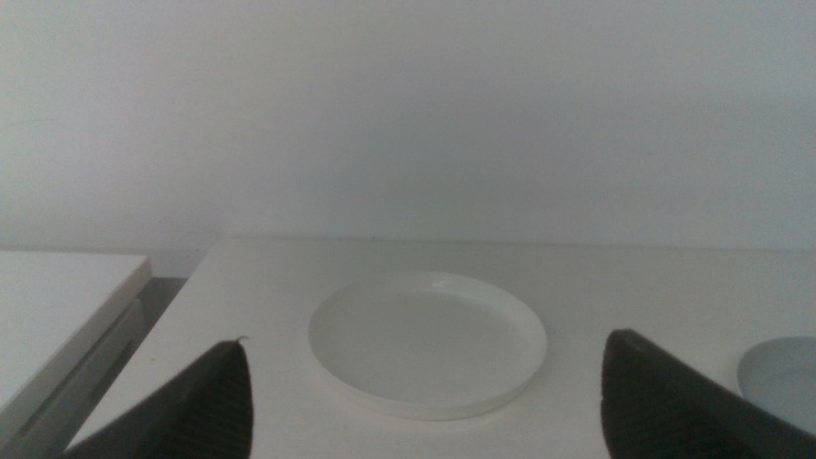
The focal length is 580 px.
<question>To spot the grey bowl at (784,375) near the beginning of an edge-to-edge sweep of the photo, should the sweep begin at the right or left edge?</question>
<answer>Right.</answer>
<question>Suppose two grippers wait at opposite side edges of the image. Which one, right or left, has the longer reach to the grey bowl at (784,375)?</question>
<answer>Left.</answer>
